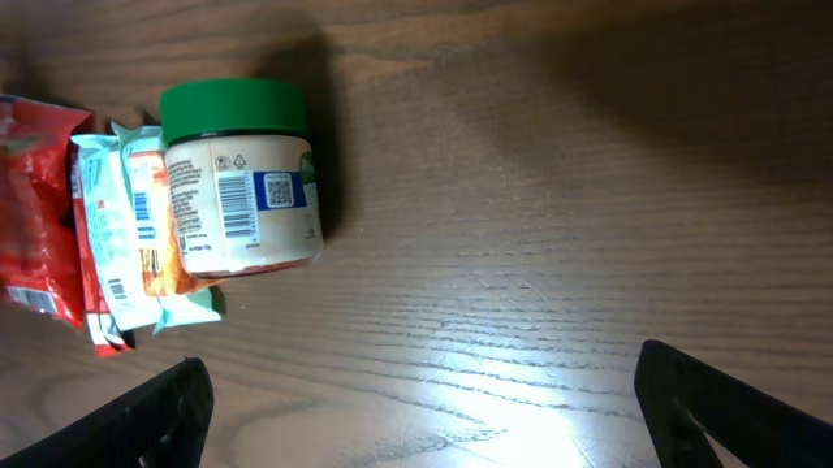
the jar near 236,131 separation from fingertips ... 13.8 centimeters
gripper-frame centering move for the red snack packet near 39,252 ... left: 25.8 centimeters, then down: 6.2 centimeters
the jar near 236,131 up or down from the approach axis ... up
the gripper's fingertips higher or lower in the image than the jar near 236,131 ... lower
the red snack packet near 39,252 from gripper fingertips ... 32.2 centimeters
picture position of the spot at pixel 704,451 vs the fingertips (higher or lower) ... lower
